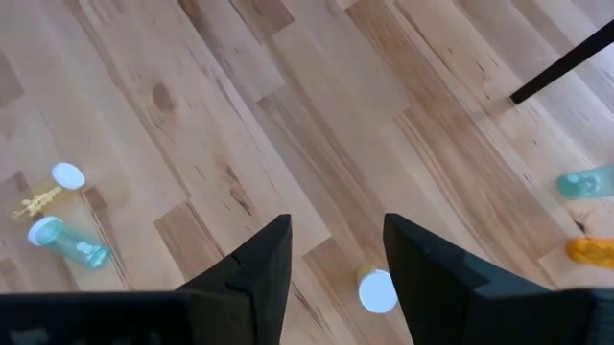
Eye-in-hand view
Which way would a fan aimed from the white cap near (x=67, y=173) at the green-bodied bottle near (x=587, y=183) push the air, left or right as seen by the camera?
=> Right.
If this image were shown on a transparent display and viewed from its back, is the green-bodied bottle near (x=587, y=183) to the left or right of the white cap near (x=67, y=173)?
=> Left.
